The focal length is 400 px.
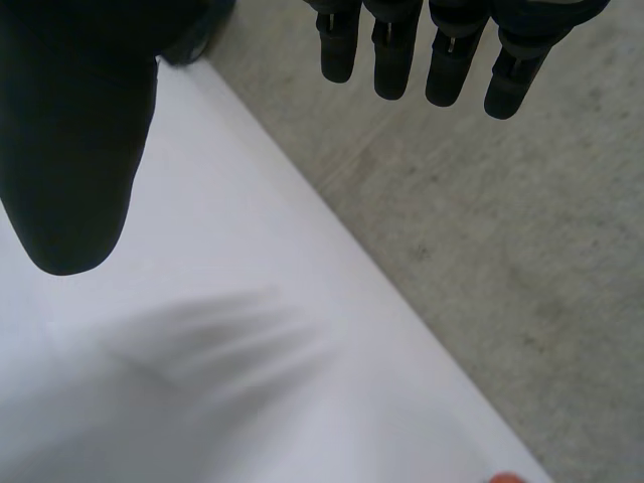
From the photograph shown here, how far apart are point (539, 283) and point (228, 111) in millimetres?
566

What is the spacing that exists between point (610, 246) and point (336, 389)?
1.488 ft

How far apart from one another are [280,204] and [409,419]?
11.87 inches

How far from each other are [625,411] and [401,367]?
1.101ft

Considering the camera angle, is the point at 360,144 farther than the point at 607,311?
Yes

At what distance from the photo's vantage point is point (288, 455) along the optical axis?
0.23m

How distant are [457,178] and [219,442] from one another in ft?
1.77

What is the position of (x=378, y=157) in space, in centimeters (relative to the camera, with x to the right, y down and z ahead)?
(10.4, -14.0, 68.6)

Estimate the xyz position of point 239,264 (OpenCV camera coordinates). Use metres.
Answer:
(-0.069, 0.023, 0.349)

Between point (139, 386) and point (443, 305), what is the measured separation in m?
0.52

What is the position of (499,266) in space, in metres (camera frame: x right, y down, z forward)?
(0.273, 0.042, 0.597)

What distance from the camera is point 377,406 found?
34.7cm

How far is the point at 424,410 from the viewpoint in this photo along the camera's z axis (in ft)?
1.34

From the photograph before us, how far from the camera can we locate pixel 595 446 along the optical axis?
0.54 metres

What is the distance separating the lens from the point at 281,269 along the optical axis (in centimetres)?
39.9

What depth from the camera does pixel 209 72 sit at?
0.79m

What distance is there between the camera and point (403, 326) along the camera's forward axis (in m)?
0.55

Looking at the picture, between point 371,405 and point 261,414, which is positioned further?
point 371,405

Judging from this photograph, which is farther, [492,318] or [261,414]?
[492,318]

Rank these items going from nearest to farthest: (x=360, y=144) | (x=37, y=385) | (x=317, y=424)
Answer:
(x=37, y=385) → (x=317, y=424) → (x=360, y=144)

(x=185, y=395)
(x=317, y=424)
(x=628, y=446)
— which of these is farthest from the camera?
(x=628, y=446)

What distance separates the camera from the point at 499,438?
516 millimetres

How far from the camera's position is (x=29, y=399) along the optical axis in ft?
0.52
